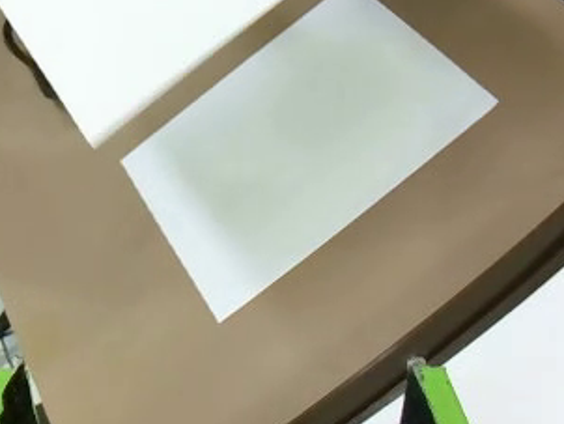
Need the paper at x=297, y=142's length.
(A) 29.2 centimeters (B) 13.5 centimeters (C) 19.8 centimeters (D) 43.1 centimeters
(A) 29.2 centimeters
